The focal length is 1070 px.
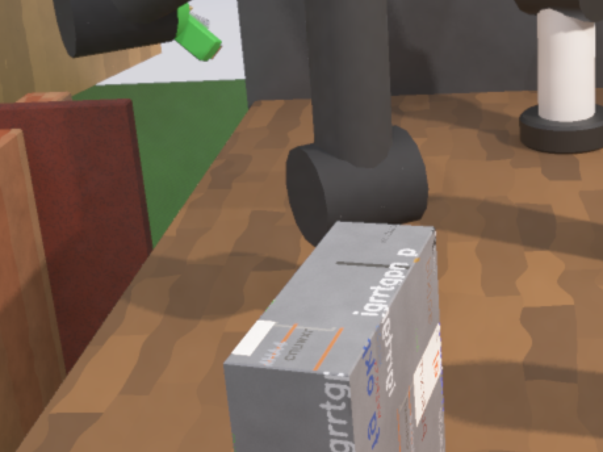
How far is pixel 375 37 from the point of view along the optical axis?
0.829 meters

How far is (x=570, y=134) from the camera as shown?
1252 millimetres

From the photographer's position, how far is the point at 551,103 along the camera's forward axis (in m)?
1.272

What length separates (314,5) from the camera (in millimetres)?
822

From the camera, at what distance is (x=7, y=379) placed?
1987 mm

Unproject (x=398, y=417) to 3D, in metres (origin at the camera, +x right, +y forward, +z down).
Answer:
(0.048, 0.529, 0.094)

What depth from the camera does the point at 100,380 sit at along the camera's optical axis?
0.870 metres

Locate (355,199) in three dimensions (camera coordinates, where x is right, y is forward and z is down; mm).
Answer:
(43, 862, -22)

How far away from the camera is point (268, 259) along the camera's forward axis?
3.476 ft

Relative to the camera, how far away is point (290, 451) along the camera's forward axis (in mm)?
473

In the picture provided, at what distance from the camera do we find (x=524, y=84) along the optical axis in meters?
1.527
